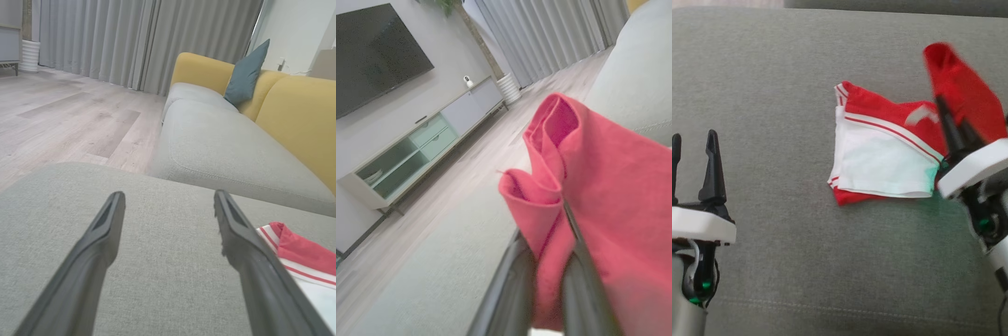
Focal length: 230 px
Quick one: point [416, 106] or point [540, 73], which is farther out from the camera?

point [540, 73]

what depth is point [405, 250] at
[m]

1.50 meters

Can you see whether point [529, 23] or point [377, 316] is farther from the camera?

point [529, 23]

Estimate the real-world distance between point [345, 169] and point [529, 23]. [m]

3.02 meters

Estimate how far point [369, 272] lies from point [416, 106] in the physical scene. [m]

1.75 meters

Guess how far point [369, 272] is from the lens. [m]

1.58 meters

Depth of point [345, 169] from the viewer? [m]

2.16 meters

